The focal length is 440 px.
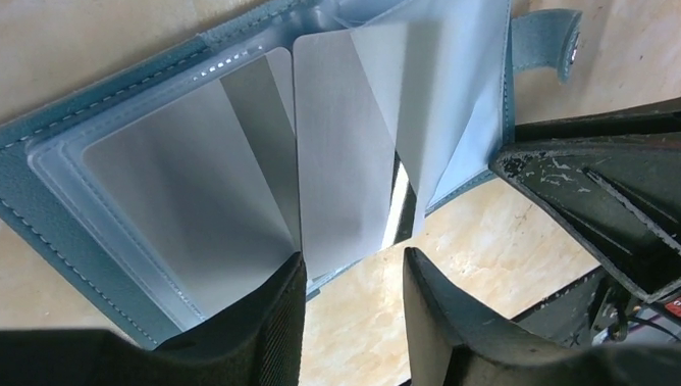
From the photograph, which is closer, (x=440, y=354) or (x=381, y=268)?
(x=440, y=354)

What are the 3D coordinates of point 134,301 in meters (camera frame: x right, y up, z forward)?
(-0.063, -0.033, 0.135)

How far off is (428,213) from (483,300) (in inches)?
4.23

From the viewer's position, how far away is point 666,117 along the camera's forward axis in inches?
6.26

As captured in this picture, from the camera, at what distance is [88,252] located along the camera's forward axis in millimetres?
119

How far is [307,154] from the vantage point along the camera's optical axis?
140 mm

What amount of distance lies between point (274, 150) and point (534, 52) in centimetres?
11.0

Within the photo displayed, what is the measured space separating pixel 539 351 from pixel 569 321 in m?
0.34

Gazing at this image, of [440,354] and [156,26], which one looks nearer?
[440,354]

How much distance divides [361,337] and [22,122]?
0.519 feet

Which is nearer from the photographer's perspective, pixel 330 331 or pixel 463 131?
pixel 463 131

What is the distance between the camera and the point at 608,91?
0.23 metres

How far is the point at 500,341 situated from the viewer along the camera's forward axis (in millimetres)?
73

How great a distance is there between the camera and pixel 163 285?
13.8cm

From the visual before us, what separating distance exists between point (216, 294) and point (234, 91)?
7.0cm

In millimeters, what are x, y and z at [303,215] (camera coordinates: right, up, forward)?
(-13, -8, 150)

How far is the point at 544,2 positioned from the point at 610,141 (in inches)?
2.38

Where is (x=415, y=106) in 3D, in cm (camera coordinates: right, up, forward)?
(2.6, 3.0, 15.4)

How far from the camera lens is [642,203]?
157mm

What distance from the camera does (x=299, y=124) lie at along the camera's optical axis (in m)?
0.13

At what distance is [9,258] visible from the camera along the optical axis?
10.9cm

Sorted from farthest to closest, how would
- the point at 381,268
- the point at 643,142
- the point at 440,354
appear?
the point at 381,268 > the point at 643,142 > the point at 440,354

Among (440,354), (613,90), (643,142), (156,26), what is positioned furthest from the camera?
(613,90)
